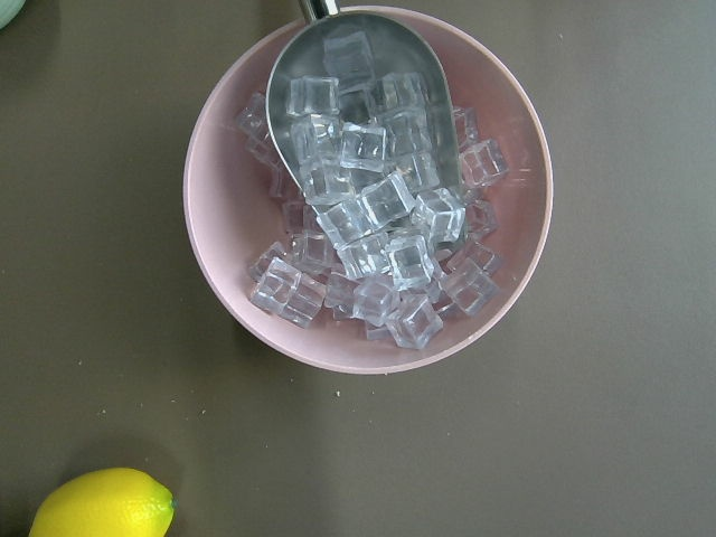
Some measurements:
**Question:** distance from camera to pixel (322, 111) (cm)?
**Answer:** 29.3

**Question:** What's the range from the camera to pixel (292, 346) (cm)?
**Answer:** 29.2

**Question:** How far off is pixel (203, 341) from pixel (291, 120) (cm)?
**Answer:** 18.1

